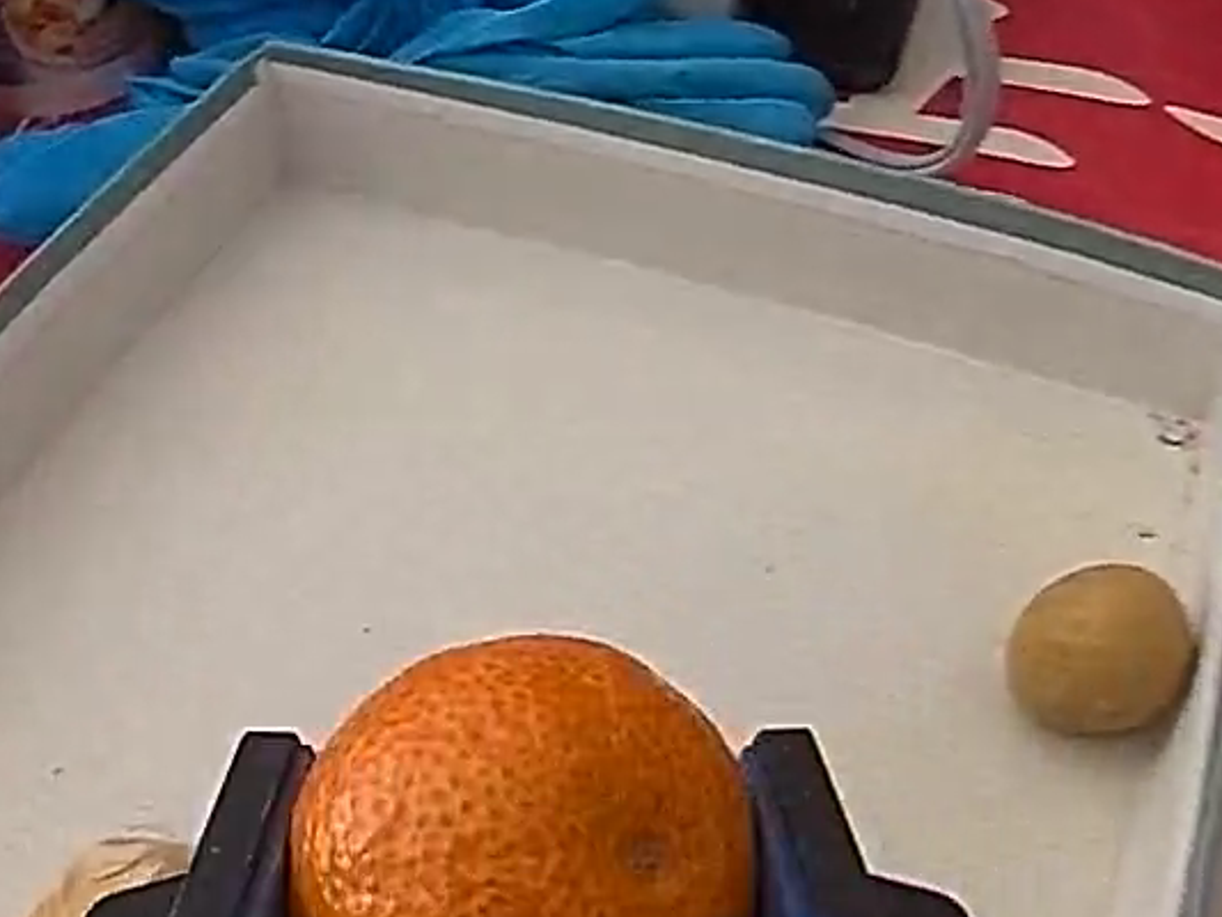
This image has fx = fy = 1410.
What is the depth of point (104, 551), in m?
0.231
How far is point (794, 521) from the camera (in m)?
0.230
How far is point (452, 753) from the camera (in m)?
0.096
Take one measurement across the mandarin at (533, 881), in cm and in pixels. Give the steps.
Actual size ≈ 3.4 cm
Endpoints: (285, 881), (755, 881)
Size in pixels = 755 - 285 = 470 px
